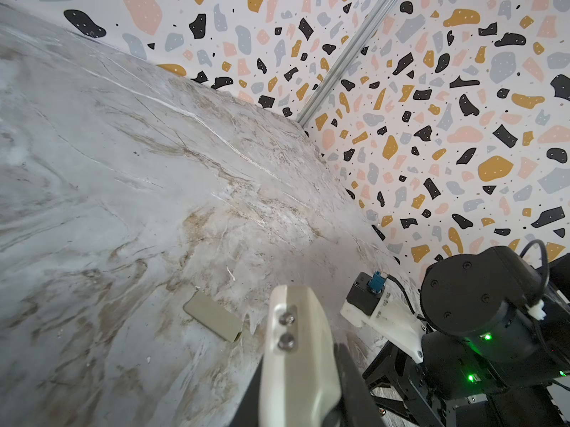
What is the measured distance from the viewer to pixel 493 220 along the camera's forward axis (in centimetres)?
54.8

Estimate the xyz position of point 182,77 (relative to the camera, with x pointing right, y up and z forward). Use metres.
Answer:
(-0.199, 0.249, 0.501)

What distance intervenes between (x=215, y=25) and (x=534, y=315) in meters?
0.62

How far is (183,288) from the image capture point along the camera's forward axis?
24.3cm

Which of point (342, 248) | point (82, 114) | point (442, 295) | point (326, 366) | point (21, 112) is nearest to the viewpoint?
point (326, 366)

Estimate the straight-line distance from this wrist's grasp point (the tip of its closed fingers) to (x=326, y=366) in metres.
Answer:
0.03

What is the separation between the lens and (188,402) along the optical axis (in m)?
0.19

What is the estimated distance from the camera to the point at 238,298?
10.67 inches

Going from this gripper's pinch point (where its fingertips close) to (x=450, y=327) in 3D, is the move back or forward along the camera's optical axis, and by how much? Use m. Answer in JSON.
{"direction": "forward", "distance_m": 0.063}

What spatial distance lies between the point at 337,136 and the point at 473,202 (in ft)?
1.39

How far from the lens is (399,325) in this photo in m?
0.23

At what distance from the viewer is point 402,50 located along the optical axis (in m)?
0.65

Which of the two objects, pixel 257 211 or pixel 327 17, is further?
pixel 327 17

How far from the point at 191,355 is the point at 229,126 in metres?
0.40

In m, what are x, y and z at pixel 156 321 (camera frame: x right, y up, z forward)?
(-0.110, -0.087, 0.212)

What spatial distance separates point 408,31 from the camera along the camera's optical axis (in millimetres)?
636

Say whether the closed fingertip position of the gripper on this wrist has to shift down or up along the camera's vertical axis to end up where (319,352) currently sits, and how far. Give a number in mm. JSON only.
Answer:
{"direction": "up", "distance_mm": 19}

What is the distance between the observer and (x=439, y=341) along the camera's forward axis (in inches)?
8.57

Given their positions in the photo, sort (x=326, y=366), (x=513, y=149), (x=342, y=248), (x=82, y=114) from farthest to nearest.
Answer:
(x=513, y=149) > (x=342, y=248) > (x=82, y=114) > (x=326, y=366)

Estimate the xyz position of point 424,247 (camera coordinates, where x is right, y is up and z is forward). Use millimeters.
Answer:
(392, -91, 641)

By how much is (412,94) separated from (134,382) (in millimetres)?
774

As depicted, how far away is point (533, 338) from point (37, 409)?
31.2cm

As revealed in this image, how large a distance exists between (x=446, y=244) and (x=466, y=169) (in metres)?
0.19

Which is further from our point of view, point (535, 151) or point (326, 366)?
point (535, 151)

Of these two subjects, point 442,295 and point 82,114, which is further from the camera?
point 82,114

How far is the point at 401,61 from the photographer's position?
653mm

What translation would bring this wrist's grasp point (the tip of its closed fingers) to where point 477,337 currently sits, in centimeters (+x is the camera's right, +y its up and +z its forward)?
(11.7, -2.0, 5.0)
